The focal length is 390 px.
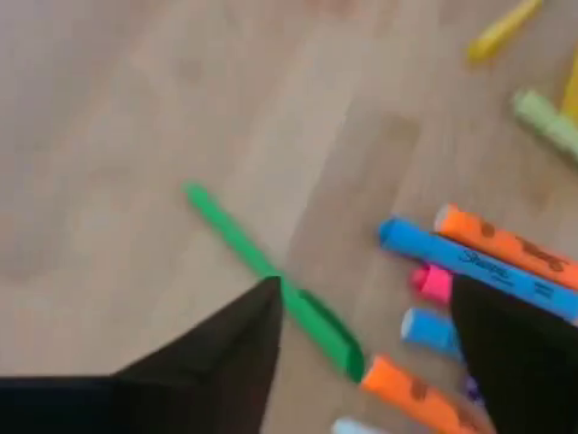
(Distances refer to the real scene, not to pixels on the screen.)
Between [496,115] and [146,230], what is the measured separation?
0.772 feet

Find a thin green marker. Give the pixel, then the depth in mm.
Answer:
[319,328], 205 mm

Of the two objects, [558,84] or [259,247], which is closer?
[259,247]

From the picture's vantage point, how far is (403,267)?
8.70 inches

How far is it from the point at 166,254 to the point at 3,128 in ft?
0.391

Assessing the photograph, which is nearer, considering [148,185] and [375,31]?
[148,185]

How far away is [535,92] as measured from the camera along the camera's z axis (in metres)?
0.259

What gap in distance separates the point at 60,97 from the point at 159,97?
0.056 metres

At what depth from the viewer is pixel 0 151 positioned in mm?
231

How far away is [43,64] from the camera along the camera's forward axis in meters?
0.247

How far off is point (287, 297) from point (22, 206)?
5.93 inches

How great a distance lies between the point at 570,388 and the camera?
56 millimetres

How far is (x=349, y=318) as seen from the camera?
212mm

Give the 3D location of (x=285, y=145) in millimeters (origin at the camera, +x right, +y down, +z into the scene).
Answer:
(-1, -44, 240)

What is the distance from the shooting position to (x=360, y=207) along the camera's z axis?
0.756 ft

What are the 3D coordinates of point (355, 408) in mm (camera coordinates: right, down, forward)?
(35, 99, 198)

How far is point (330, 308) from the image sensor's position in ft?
0.697

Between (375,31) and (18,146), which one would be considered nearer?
(18,146)
